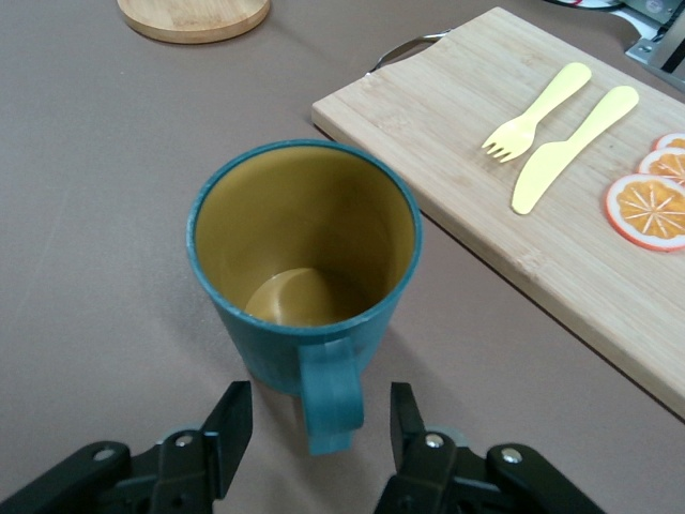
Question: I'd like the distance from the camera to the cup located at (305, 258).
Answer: 8.9in.

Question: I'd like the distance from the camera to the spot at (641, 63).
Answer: 15.0in.

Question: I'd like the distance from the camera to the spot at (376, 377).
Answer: 8.5in.

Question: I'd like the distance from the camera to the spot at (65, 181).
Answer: 10.7in.

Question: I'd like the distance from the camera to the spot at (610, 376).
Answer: 8.8in.

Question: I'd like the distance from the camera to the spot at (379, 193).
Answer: 6.5in.

